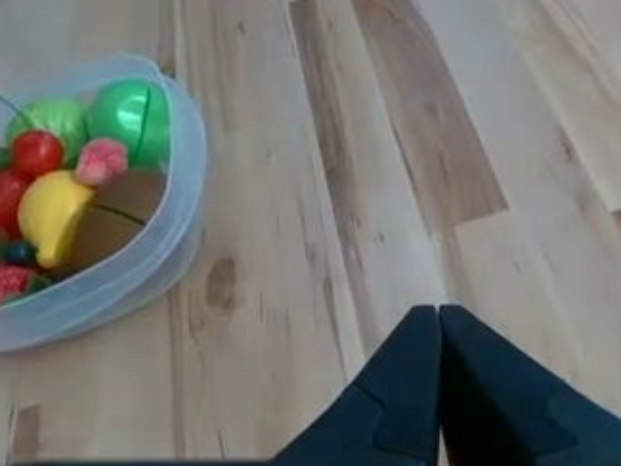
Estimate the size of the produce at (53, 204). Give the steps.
Real size ~ 4.2 cm
Edge pixels: (36, 248), (67, 172)
Size in pixels = sqrt((67 - 36)**2 + (248 - 172)**2) = 82 px
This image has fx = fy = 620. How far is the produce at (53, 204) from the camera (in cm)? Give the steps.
Depth = focal length * real size / size in pixels = 620 * 4.2 / 82 = 31.8 cm
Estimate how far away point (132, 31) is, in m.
0.48
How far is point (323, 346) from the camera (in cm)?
29.4
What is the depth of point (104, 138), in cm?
32.9
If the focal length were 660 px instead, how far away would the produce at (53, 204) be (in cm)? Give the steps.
Depth = focal length * real size / size in pixels = 660 * 4.2 / 82 = 33.8 cm
